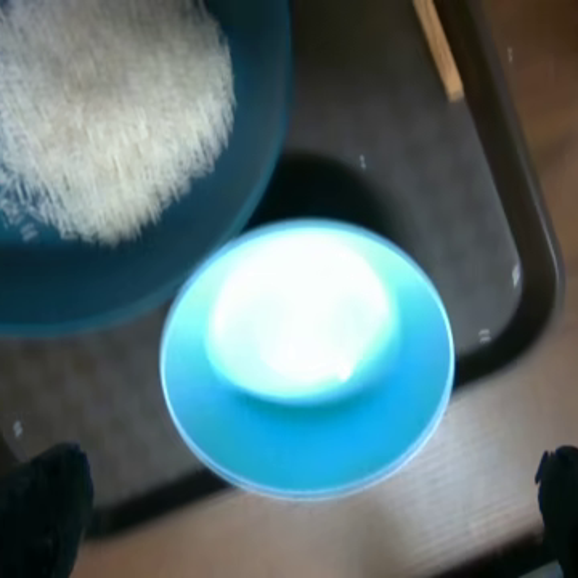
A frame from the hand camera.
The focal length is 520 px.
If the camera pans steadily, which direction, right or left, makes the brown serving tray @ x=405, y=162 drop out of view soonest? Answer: left
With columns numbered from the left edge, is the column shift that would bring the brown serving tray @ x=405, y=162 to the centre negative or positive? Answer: negative
